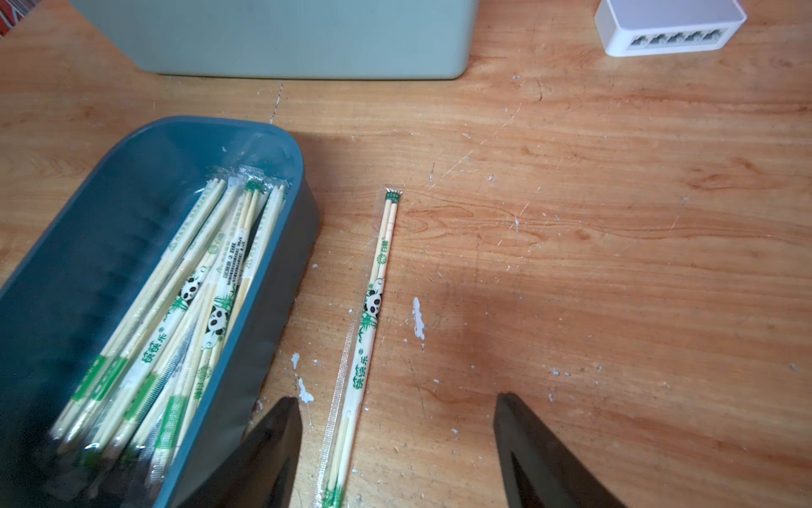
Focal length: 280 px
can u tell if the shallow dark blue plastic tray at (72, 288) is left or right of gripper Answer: left
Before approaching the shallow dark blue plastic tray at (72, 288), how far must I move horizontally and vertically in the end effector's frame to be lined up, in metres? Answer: 0.236 to the left; 0.028 down
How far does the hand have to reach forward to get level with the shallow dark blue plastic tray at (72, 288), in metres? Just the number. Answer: 0.106
